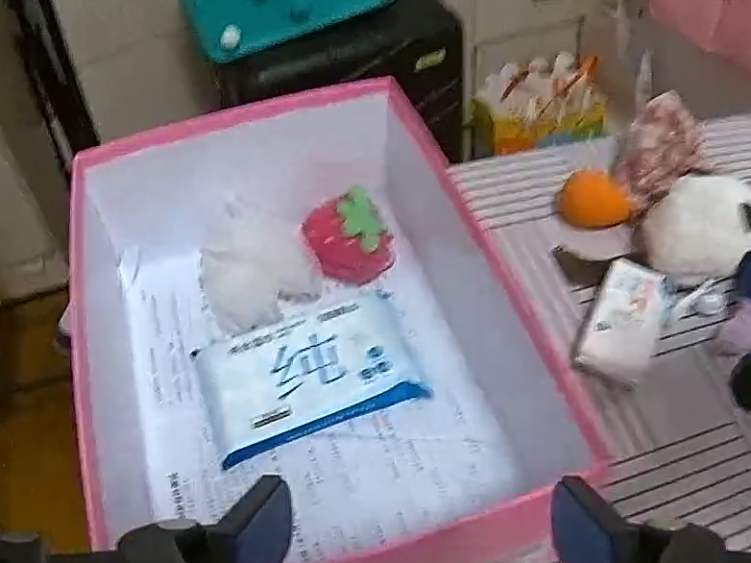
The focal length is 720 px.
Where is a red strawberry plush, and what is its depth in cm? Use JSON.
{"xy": [347, 236], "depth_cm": 44.7}
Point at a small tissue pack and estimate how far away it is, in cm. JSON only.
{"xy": [630, 328], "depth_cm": 41.8}
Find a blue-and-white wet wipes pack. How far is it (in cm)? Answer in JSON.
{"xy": [313, 385], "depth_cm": 39.7}
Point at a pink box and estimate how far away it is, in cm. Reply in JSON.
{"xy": [510, 505], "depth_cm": 25.5}
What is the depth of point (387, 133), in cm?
45.2
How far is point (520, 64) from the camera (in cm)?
136.4
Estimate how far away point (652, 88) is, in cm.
132.2
